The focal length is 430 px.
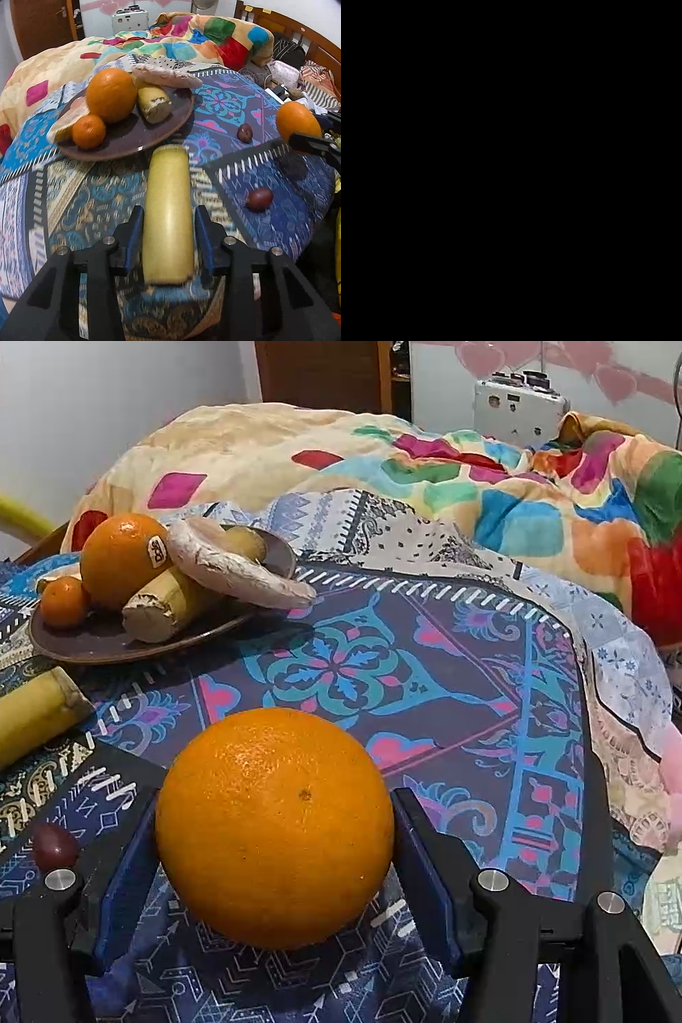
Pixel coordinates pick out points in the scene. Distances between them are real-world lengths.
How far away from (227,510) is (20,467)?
3.729ft

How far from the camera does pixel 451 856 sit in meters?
0.09

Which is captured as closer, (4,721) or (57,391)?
(4,721)

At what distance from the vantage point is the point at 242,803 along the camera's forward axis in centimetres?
9.0

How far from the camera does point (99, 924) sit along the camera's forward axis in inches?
2.32

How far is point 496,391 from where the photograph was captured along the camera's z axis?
127.5 cm

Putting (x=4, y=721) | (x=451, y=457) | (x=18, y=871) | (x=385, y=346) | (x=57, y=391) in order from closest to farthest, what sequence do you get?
(x=18, y=871) → (x=4, y=721) → (x=451, y=457) → (x=57, y=391) → (x=385, y=346)

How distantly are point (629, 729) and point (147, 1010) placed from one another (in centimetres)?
46.3

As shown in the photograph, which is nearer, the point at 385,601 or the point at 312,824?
the point at 312,824

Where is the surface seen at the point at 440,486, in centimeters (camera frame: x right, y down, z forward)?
(14.9, -27.6, 55.5)

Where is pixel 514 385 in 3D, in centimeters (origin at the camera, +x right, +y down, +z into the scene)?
(71.6, -111.3, 125.1)

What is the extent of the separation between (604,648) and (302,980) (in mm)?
456

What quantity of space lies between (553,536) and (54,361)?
1677 millimetres

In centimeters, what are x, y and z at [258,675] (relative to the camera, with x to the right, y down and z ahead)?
(-4.4, -0.4, 22.3)

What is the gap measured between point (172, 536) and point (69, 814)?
0.16 meters

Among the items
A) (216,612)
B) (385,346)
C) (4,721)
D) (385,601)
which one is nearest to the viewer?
(4,721)

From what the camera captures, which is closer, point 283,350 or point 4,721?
point 4,721

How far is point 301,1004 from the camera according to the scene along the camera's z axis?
106 mm

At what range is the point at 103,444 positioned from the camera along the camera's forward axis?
134.9 cm

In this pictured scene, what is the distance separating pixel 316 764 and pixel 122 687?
16.6 cm

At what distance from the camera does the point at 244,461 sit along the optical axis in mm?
607

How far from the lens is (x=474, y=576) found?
279mm

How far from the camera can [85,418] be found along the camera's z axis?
1.21m
